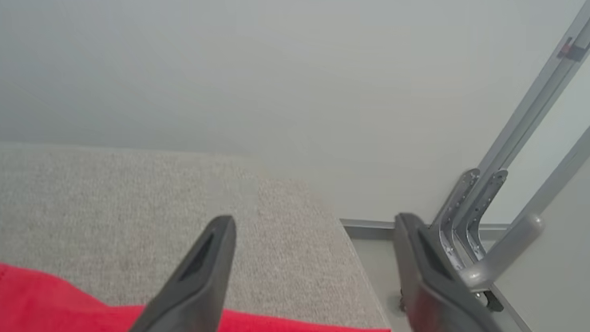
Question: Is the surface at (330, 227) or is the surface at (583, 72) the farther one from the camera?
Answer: The surface at (583, 72)

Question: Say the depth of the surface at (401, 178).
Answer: 758 mm

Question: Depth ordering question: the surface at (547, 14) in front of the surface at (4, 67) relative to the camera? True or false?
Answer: False

